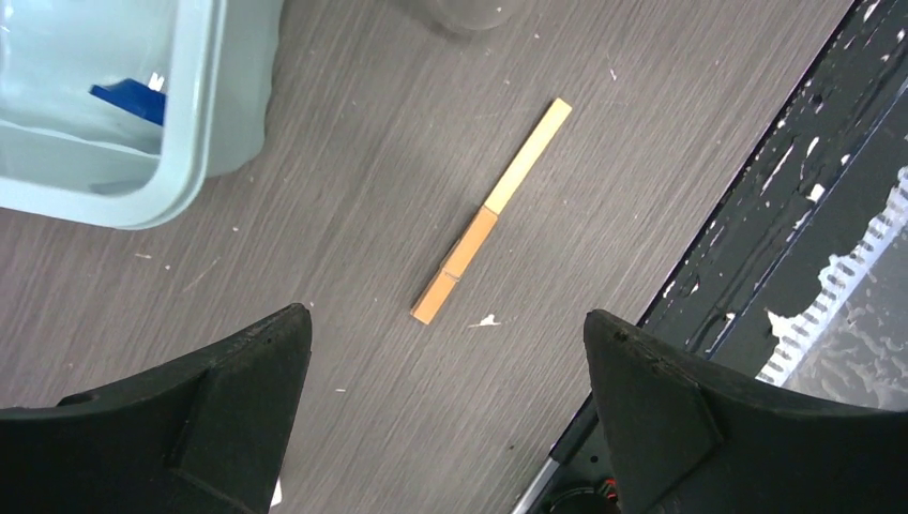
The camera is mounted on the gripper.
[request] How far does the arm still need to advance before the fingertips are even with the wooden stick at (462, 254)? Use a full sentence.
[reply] The along-axis distance from the fingertips to the wooden stick at (462, 254) works out to 12.1 centimetres.
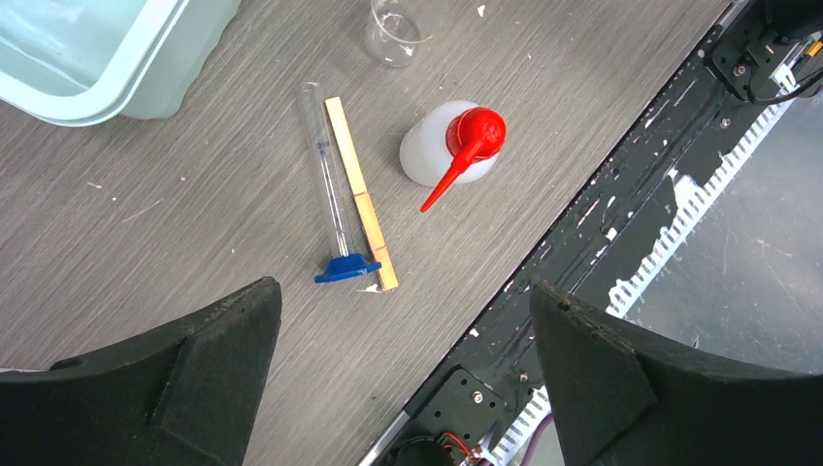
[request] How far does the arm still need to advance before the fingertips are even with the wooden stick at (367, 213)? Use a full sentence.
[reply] The along-axis distance from the fingertips to the wooden stick at (367, 213) works out to 17.1 centimetres.
